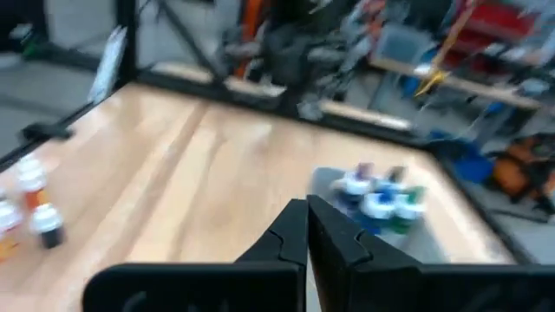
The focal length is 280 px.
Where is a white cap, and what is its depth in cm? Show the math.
Position in the image: (47, 221)
Edges: (40, 205), (49, 230)
Apparent size = sqrt((49 - 40)^2 + (230 - 205)^2) = 27 px
Actual size: about 2.5 cm
Depth = focal length * actual size / apparent size = 280 * 2.5 / 27 = 25.9 cm
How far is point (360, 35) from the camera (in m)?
2.005
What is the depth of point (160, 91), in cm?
61.2
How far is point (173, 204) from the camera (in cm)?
35.7
